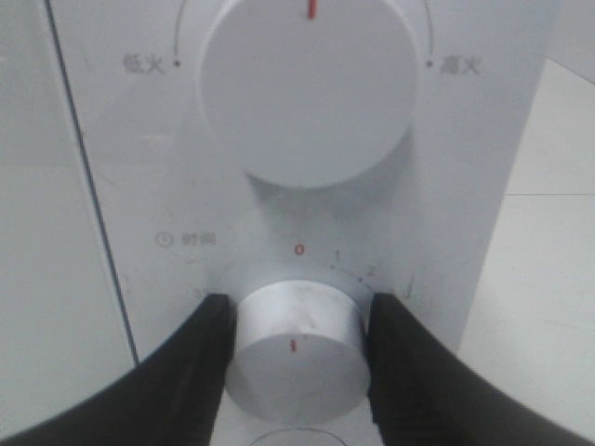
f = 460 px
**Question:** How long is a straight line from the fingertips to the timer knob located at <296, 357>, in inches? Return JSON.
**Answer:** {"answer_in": 0.5}

